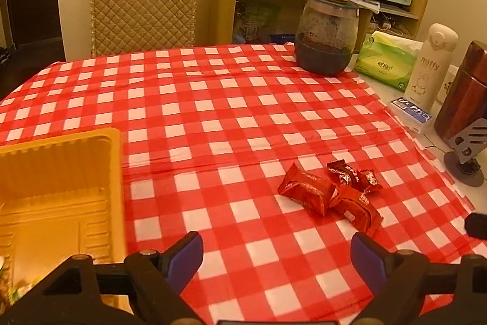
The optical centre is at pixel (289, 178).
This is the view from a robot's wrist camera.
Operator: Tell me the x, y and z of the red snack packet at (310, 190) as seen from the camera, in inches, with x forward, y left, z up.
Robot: (13.9, -1.5, -1.3)
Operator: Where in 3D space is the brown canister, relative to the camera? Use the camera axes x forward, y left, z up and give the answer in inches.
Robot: (17.4, -14.3, 5.3)
